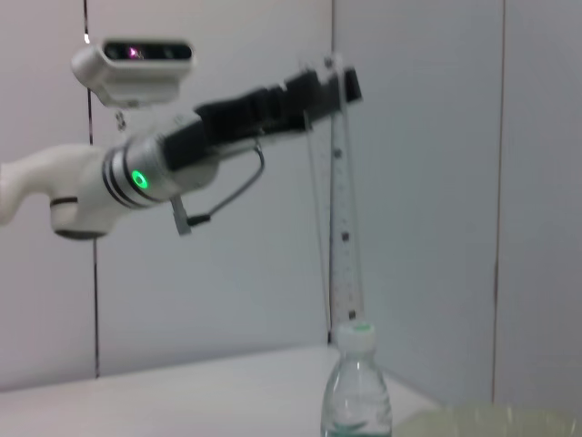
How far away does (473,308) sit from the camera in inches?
27.20

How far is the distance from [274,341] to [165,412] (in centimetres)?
29.3

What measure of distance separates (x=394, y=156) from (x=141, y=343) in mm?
497

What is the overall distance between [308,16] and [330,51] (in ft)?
0.226

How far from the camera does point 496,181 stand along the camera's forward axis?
652 mm

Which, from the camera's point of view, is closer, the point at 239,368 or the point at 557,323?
the point at 557,323

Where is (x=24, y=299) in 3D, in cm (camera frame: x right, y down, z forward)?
(-39.0, 11.4, 79.4)

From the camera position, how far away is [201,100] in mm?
895

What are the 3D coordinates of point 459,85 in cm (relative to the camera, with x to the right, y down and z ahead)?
(20.6, -17.0, 70.1)

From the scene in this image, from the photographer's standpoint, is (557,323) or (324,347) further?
(324,347)

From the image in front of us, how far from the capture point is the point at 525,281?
61.9 cm

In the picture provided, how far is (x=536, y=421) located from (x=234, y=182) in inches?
22.39

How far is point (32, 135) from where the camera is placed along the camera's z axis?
787mm

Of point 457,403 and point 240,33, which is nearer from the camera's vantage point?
point 457,403

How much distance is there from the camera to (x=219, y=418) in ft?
2.307

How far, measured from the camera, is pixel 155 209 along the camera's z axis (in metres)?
0.877

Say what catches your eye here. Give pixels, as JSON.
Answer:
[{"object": "clear ruler", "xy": [340, 228]}]

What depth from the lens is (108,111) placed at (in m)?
0.833
